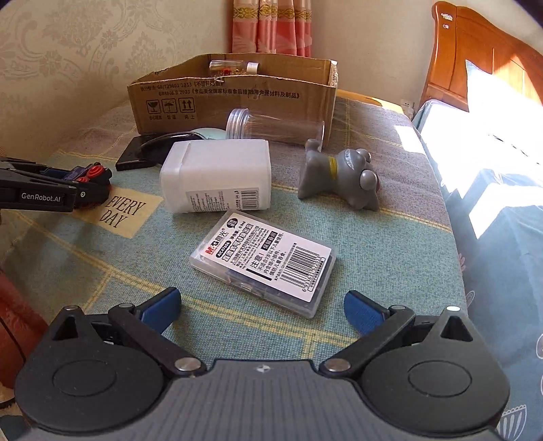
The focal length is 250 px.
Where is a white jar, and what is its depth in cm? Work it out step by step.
Location: (217, 175)
Opposite edges: (159, 177), (271, 173)
Span in pixels = √((271 − 159)² + (177 − 173)²) = 112 px
True span ≈ 8.1 cm
Depth = focal length × true span ÷ span in pixels = 250 × 8.1 ÷ 112 = 18.1 cm
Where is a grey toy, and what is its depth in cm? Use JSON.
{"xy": [343, 178], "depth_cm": 19.2}
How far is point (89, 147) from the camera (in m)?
0.29
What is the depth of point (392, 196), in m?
0.22
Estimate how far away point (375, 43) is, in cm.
98.5
